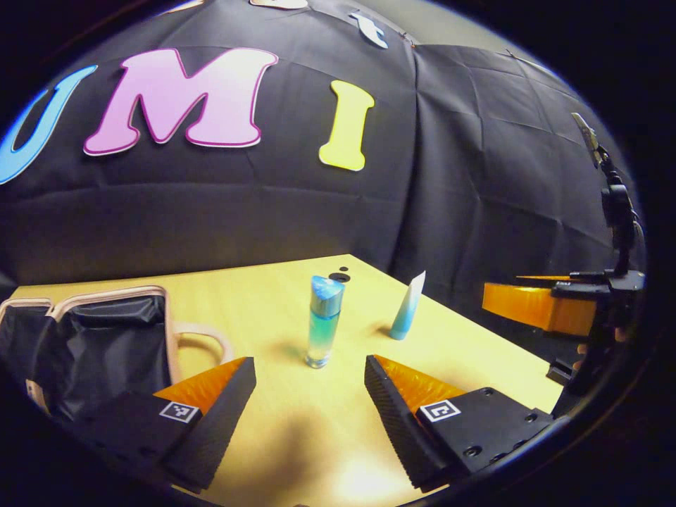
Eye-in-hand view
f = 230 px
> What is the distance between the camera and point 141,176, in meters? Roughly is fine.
Estimated at 0.28 m.
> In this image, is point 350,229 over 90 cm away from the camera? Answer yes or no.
No.
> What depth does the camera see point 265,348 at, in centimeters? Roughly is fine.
Around 30 cm.
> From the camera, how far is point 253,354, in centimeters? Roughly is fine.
About 28 cm from the camera.
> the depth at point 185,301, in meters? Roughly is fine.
About 0.37 m.
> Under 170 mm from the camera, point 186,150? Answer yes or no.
No.
